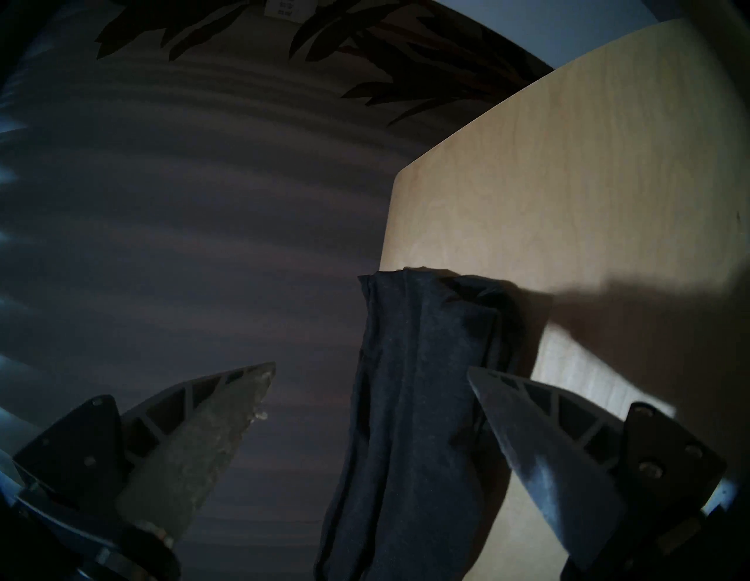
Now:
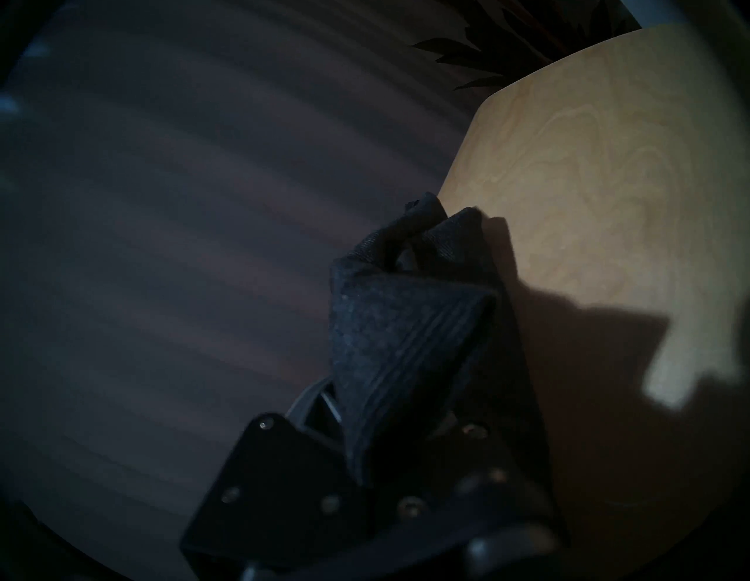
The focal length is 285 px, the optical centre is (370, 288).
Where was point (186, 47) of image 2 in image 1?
[154, 150]
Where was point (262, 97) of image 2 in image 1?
[232, 179]
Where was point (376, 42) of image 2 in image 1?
[314, 100]
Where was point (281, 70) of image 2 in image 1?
[241, 150]
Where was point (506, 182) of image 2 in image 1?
[411, 252]
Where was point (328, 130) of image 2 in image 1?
[295, 190]
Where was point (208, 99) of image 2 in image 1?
[188, 192]
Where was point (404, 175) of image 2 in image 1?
[368, 209]
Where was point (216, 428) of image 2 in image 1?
[266, 461]
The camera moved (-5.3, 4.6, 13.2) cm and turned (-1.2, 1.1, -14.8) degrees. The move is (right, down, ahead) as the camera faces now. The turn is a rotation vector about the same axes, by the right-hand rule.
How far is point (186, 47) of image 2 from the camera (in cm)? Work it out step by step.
Same point in image 1: (154, 150)
Lens distortion: too large to triangulate
Depth ~ 58.4 cm
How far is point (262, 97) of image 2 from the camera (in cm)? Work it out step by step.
Same point in image 1: (232, 179)
Lens distortion: too large to triangulate
Depth ~ 66.8 cm
